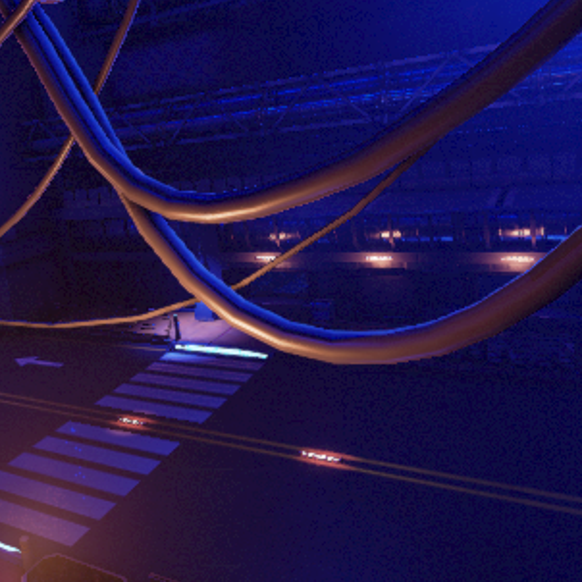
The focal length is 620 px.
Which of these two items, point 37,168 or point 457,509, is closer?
point 457,509

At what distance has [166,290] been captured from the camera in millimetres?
31882

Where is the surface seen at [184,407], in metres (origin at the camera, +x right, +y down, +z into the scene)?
(-3.82, 3.91, 21.56)

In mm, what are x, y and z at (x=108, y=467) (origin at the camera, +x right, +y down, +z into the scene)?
(-5419, 5076, 18132)

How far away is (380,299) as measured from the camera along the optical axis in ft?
91.6

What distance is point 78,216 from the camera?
105 feet

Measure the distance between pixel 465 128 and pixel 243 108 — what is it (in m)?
8.85

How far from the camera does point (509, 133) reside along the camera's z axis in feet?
84.0

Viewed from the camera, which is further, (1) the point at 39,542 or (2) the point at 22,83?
(2) the point at 22,83

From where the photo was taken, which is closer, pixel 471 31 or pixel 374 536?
pixel 374 536

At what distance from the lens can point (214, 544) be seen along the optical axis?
14.9 meters

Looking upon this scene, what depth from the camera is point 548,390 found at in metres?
21.5

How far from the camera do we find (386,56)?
34653mm

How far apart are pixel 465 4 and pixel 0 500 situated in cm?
3104

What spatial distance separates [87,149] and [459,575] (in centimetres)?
1272

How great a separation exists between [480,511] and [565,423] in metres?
5.07

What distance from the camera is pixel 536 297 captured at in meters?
3.52

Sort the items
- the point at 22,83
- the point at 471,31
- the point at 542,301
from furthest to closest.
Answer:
the point at 471,31 → the point at 22,83 → the point at 542,301

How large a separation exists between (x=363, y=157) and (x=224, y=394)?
19.7 m

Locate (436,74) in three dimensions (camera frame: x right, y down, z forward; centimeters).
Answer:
(493, -770, 2217)

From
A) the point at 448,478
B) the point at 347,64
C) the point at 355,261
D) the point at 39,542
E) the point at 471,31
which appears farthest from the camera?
the point at 347,64

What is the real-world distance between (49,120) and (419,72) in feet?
59.1

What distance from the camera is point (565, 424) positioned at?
1945 cm
